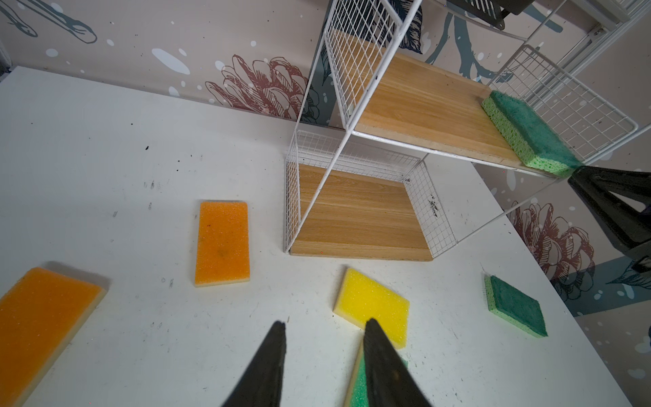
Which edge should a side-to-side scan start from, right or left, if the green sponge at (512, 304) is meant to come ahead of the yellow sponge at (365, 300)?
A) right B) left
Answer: A)
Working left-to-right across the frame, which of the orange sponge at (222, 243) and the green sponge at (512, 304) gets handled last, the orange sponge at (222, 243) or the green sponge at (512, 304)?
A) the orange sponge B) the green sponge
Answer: B)
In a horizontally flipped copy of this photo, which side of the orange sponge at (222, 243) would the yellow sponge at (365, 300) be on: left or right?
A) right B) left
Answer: B)
